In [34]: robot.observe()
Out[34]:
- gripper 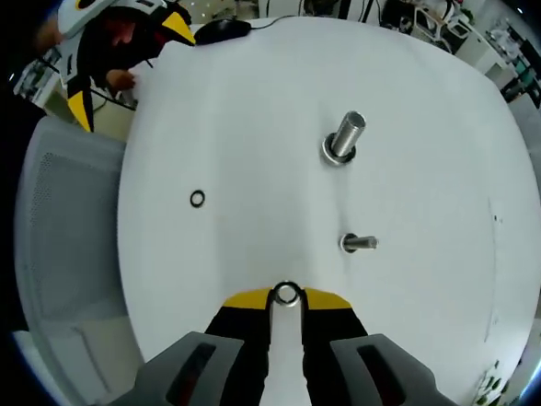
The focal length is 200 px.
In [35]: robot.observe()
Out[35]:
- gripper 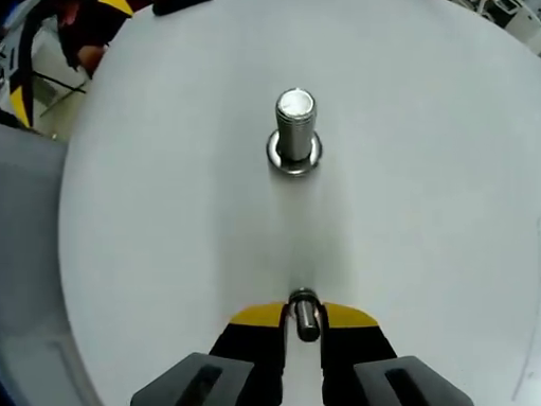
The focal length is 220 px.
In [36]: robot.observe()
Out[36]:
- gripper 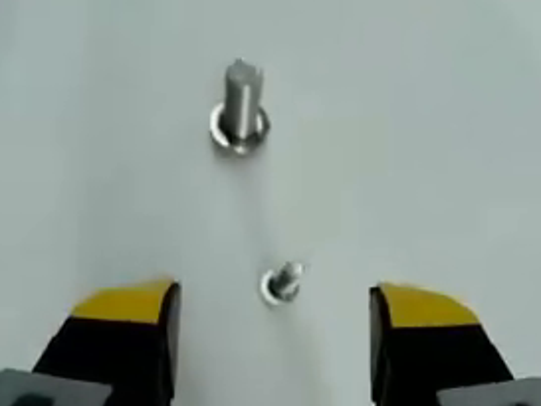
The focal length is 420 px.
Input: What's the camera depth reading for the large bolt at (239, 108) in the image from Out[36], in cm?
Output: 21.3 centimetres
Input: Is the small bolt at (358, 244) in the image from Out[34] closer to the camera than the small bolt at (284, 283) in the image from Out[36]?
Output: Yes
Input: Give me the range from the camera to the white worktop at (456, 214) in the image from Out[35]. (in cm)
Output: 13.5 centimetres
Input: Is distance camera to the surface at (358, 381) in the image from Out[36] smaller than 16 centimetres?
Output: No
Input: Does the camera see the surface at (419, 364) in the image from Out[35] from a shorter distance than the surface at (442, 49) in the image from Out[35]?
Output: Yes
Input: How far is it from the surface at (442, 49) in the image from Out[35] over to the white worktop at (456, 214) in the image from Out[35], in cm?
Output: 21.6 centimetres
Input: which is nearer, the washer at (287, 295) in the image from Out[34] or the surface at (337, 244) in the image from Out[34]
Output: The washer at (287, 295) in the image from Out[34]
